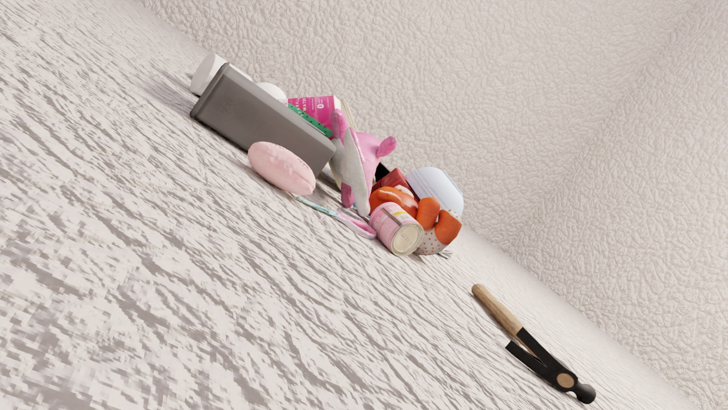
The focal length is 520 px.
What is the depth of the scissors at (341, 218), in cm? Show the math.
Opposite edges: (297, 195), (375, 237)
Physical size across the line of sight ~ 14.0 cm
Size in pixels = sqrt((375 - 297)**2 + (237 - 195)**2) = 89 px
Depth = focal length * physical size / size in pixels = 520 * 14.0 / 89 = 81.8 cm
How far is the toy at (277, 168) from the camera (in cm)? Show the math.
Opposite edges: (249, 147), (315, 187)
Physical size across the line of sight ~ 11.3 cm
Size in pixels = sqrt((315 - 249)**2 + (187 - 147)**2) = 77 px
Depth = focal length * physical size / size in pixels = 520 * 11.3 / 77 = 76.3 cm
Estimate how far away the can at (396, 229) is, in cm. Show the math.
Opposite edges: (375, 208), (416, 249)
Physical size across the line of sight ~ 9.9 cm
Size in pixels = sqrt((416 - 375)**2 + (249 - 208)**2) = 58 px
Depth = focal length * physical size / size in pixels = 520 * 9.9 / 58 = 88.8 cm
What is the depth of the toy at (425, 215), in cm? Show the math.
Opposite edges: (379, 188), (445, 248)
Physical size across the line of sight ~ 16.9 cm
Size in pixels = sqrt((445 - 379)**2 + (248 - 188)**2) = 89 px
Depth = focal length * physical size / size in pixels = 520 * 16.9 / 89 = 98.7 cm
